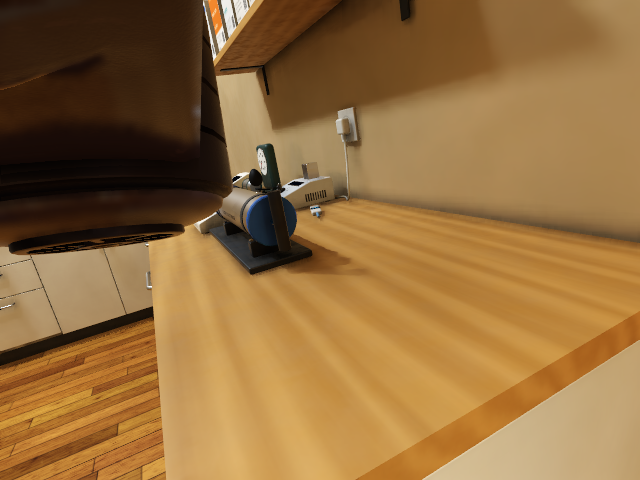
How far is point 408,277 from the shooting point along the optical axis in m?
0.474

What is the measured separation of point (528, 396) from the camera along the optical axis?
27.5 centimetres

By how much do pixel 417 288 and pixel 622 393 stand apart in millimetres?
207

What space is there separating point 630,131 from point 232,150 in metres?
2.114

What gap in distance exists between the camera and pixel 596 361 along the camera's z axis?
308mm

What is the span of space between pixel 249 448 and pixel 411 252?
14.98 inches

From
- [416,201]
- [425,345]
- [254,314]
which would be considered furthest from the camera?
[416,201]

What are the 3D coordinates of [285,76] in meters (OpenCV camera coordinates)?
(-0.119, -0.564, 1.279)

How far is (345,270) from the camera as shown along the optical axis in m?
0.535

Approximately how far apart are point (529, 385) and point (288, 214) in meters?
0.408

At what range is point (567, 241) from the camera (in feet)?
1.635

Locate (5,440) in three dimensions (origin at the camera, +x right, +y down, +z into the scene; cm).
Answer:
(-128.5, 81.9, 151.4)

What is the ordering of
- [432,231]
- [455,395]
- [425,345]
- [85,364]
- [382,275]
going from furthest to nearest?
[85,364]
[432,231]
[382,275]
[425,345]
[455,395]

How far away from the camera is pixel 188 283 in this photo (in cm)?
59.7

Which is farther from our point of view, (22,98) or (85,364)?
(85,364)

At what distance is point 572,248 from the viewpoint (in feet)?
1.554

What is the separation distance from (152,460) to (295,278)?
1.158 meters

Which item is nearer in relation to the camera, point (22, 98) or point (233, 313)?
point (22, 98)

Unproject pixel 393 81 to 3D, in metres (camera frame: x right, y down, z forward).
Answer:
(0.156, -0.336, 0.785)

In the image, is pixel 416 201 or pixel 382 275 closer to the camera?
pixel 382 275

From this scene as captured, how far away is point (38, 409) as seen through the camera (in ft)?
5.519

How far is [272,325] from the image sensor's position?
0.413m

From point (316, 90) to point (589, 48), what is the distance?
76.6 centimetres
